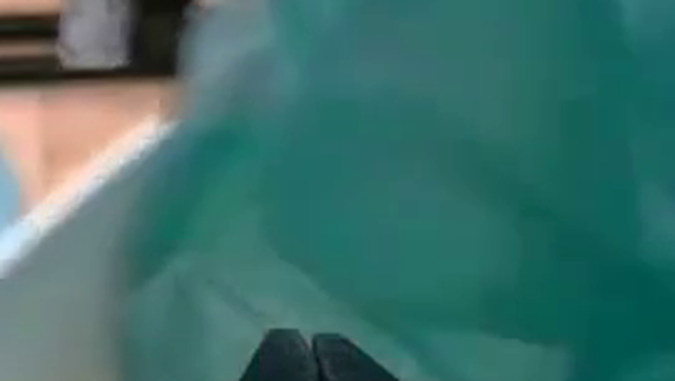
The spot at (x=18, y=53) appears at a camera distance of 0.654 m.
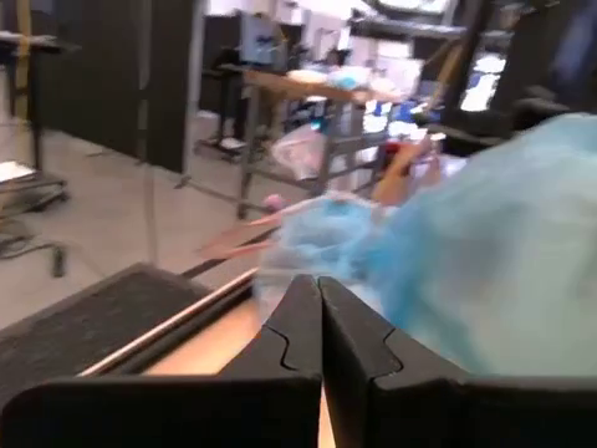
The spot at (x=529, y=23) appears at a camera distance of 0.870 m.
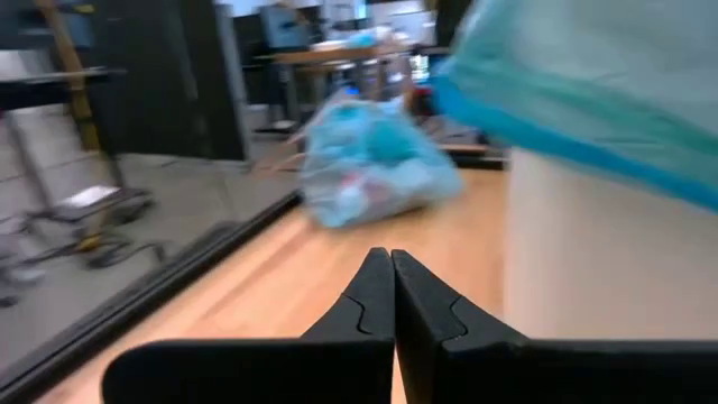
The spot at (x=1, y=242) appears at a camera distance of 2.073 m.
